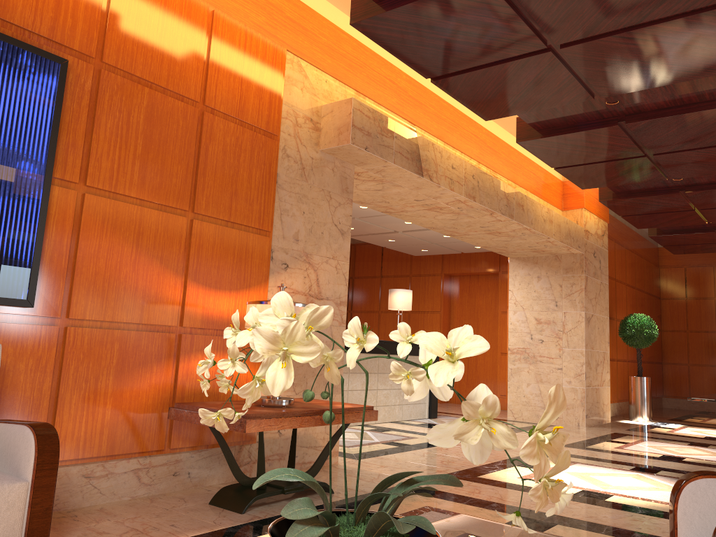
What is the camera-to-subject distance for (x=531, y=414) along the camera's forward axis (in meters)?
10.2

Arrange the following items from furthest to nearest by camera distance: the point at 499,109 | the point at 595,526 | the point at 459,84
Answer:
the point at 499,109
the point at 459,84
the point at 595,526

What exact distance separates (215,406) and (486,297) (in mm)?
9691

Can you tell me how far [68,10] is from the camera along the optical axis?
372cm

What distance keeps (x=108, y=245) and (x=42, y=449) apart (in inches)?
56.3

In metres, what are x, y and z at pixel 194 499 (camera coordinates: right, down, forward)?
(-1.04, 1.64, 3.96)

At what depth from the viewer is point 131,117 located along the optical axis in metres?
4.01

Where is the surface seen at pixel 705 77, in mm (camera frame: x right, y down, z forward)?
(2765, -1326, 4934)

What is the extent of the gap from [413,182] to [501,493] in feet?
10.3

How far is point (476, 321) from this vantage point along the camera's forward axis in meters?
12.9

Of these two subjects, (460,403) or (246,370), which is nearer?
(246,370)

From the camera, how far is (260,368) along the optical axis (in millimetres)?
1091

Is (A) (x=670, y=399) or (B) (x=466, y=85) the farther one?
(A) (x=670, y=399)

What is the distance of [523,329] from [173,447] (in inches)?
298

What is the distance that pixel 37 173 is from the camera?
136 inches

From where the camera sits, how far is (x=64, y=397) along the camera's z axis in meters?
3.55

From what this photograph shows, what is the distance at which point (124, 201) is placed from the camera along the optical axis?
3957 mm

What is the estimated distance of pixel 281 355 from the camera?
1.09 meters

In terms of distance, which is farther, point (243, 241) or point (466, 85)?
point (466, 85)

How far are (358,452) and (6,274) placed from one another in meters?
3.90

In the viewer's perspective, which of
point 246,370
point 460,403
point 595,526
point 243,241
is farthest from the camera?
point 460,403

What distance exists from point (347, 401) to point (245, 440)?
361cm

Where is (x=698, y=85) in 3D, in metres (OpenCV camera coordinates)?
(2.92, -1.35, 5.30)
